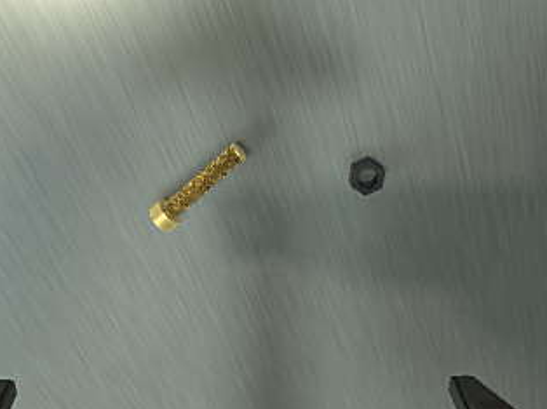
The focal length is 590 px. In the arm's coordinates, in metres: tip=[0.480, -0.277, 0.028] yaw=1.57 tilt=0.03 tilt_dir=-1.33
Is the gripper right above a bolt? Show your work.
Bolt: pixel (195, 188)
Spot straight below the gripper: (240, 172)
Offset right in the picture ≈ -0.017 m
Offset up in the picture ≈ -0.003 m
Picture right, in the arm's axes = (cos(yaw), sin(yaw)) = (cos(1.57), sin(1.57)) = (0.001, 1.000)
Picture up, in the arm's axes = (-sin(yaw), cos(yaw)) = (-1.000, 0.001)
Move = offset right * picture right + offset up * picture up = -0.017 * (0.001, 1.000) + (-0.003) * (-1.000, 0.001) = (0.003, -0.017) m
Target = tip + move = (0.480, -0.277) + (0.003, -0.017) = (0.483, -0.294) m
Length of the move = sqrt(0.003^2 + (-0.017)^2) = 0.017 m
Lined up (within 0.02 m)? 0.017 < 0.02, so yes
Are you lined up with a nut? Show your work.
Nut: pixel (373, 181)
Spot straight below the gripper: (240, 172)
Offset right in the picture ≈ 0.055 m
Offset up in the picture ≈ -0.002 m
Picture right, in the arm's axes = (cos(yaw), sin(yaw)) = (cos(1.57), sin(1.57)) = (0.001, 1.000)
Picture up, in the arm's axes = (-sin(yaw), cos(yaw)) = (-1.000, 0.001)
Move = offset right * picture right + offset up * picture up = 0.055 * (0.001, 1.000) + (-0.002) * (-1.000, 0.001) = (0.002, 0.055) m
Target = tip + move = (0.480, -0.277) + (0.002, 0.055) = (0.482, -0.222) m
Length of the move = sqrt(0.002^2 + 0.055^2) = 0.055 m
Lined up (within 0.02 m)? 0.055 >= 0.02, so no
